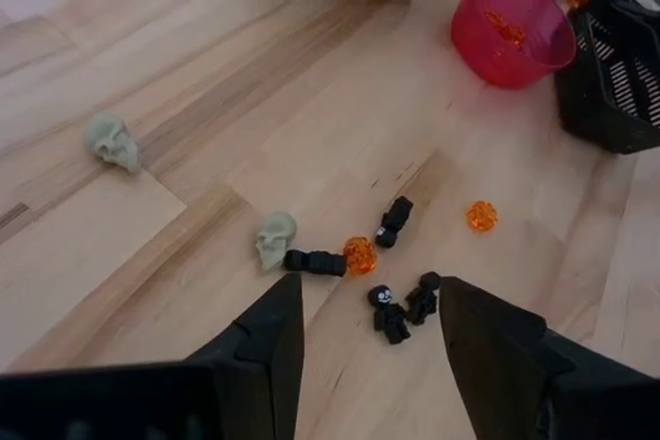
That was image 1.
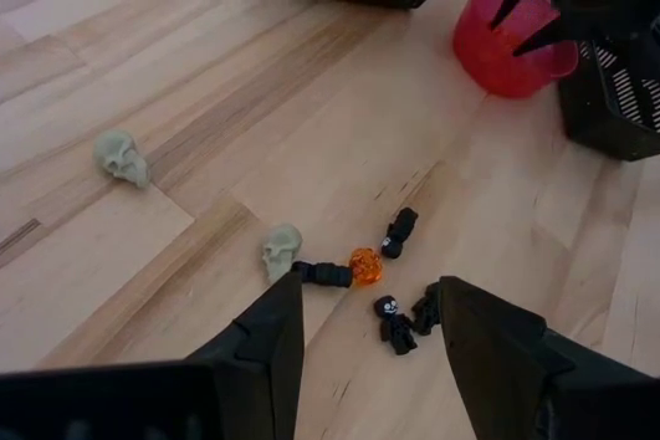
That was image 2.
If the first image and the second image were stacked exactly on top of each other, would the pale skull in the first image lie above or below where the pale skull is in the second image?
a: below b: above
a
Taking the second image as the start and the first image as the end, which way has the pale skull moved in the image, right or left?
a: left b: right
b
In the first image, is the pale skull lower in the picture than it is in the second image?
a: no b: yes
b
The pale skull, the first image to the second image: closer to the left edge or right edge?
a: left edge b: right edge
a
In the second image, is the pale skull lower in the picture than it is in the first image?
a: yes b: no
b
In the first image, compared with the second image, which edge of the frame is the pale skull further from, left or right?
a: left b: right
a
